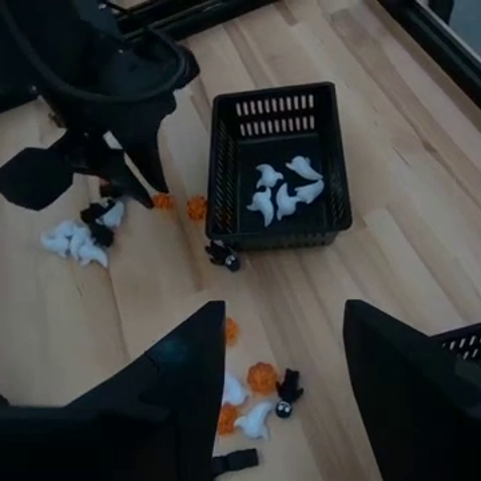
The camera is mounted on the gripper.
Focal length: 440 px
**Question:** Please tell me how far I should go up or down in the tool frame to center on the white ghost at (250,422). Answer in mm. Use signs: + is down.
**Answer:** 175

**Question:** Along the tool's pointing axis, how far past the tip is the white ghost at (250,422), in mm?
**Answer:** 150

